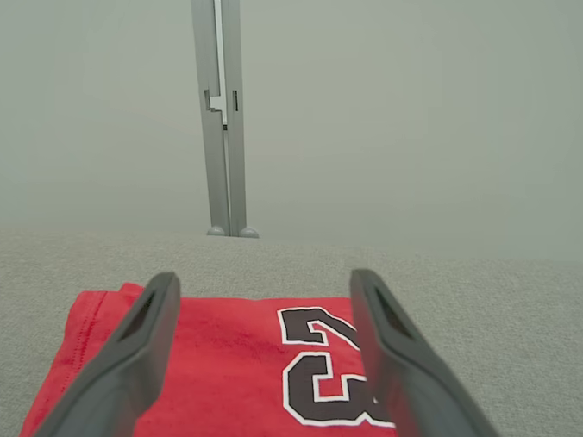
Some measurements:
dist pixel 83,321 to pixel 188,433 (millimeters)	109
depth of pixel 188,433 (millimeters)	215
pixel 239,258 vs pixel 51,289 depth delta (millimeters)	71
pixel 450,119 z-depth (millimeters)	746
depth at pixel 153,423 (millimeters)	218
